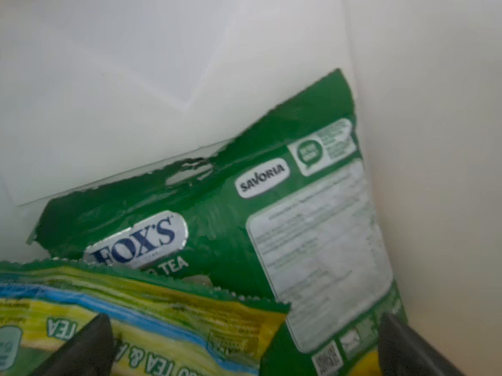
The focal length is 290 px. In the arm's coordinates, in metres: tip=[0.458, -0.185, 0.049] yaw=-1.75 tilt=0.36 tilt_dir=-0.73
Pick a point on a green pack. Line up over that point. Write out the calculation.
Green pack: at (264, 226)
Going straight down, the gripper lands at: (235, 294)
Gap right in the image: about 0.014 m
Gap up in the image: about 0.022 m
Image right, in the arm's axes = (cos(yaw), sin(yaw)) = (cos(-1.75), sin(-1.75)) = (-0.178, -0.984)
Image up, in the arm's axes = (-sin(yaw), cos(yaw)) = (0.984, -0.178)
Move = gap right * image right + gap up * image up = 0.014 * (-0.178, -0.984) + 0.022 * (0.984, -0.178) = (0.019, -0.018) m
Target = tip + move = (0.458, -0.185) + (0.019, -0.018) = (0.477, -0.203) m
Length of the move = sqrt(0.019^2 + (-0.018)^2) = 0.026 m
Already lined up (within 0.02 m)? 0.026 >= 0.02, so no
